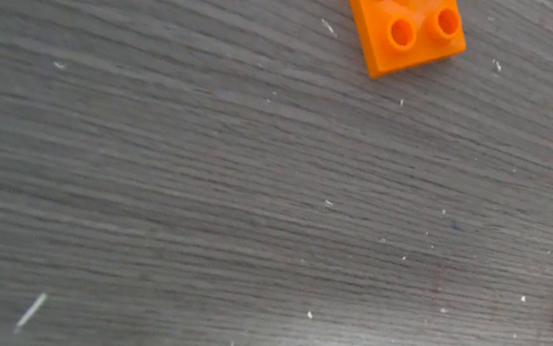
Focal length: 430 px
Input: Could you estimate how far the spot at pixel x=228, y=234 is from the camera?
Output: That's 0.132 m.
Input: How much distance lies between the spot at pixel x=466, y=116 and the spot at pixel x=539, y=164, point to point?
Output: That's roughly 0.037 m.
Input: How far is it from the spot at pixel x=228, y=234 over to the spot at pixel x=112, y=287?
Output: I'd say 0.031 m.
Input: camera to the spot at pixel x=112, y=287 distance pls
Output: 0.129 m or so.
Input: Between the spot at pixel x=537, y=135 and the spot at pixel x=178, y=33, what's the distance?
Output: Somewhere around 0.123 m.
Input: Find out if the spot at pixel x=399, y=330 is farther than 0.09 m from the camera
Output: Yes
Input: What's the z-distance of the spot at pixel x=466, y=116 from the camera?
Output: Maybe 0.143 m.
